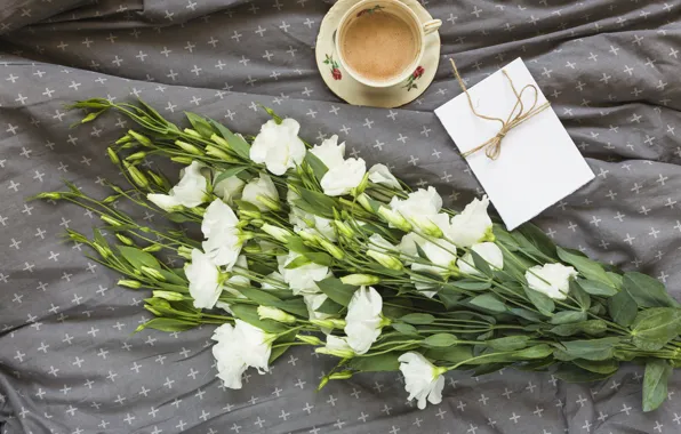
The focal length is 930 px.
Looking at the white envelope at [522, 147], how wide is it? Answer: 4.5 in
How much jaw opening does the green leaf at [589, 348] require? Answer: 0.8 in
For a 1.9 in opening, is the coffee crema foam at [378, 46] narrow enough? (yes/no) Answer: no
